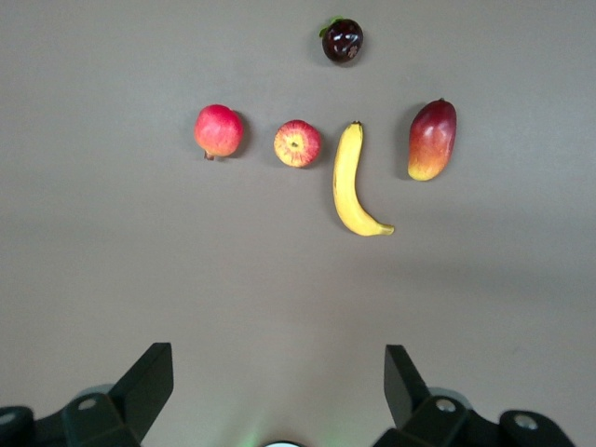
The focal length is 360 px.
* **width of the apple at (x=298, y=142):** 7 centimetres
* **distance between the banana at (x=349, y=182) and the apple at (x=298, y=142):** 10 centimetres
